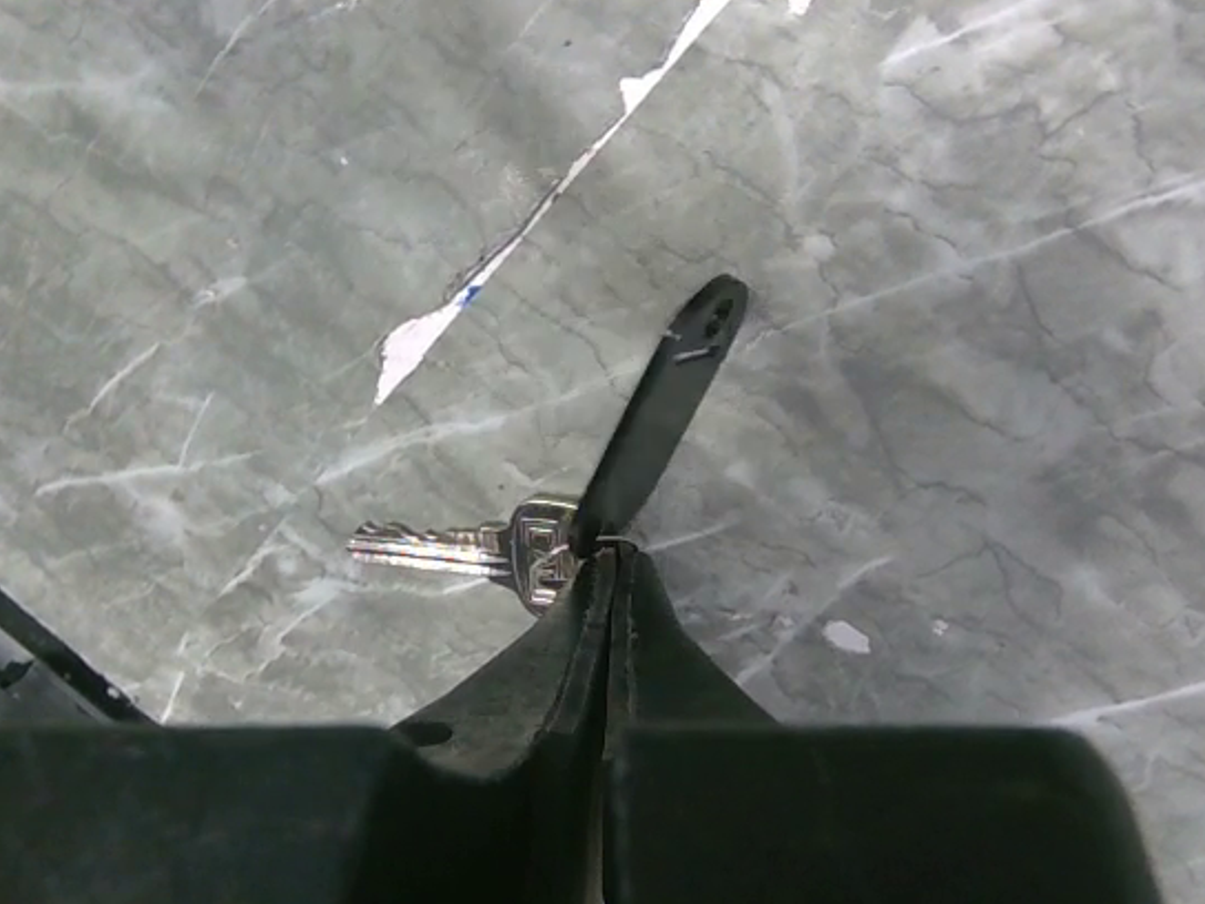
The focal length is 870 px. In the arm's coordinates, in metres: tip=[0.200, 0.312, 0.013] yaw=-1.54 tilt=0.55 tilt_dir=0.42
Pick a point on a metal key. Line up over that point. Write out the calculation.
Metal key: pixel (521, 555)
Going straight down, the gripper lands at: (620, 564)
Error right in the image: about -0.018 m
Error up in the image: about 0.000 m
Image right, in the arm's axes = (cos(yaw), sin(yaw)) = (cos(-1.54), sin(-1.54)) = (0.031, -1.000)
Image up, in the arm's axes = (-sin(yaw), cos(yaw)) = (1.000, 0.031)
Move = error right * image right + error up * image up = -0.018 * (0.031, -1.000) + 0.000 * (1.000, 0.031) = (-0.001, 0.018) m
Goal = tip + move = (0.200, 0.312) + (-0.001, 0.018) = (0.199, 0.330) m
Length of the move = sqrt((-0.001)^2 + 0.018^2) = 0.018 m
Lined up before moving (within 0.02 m)? 0.018 < 0.02, so yes
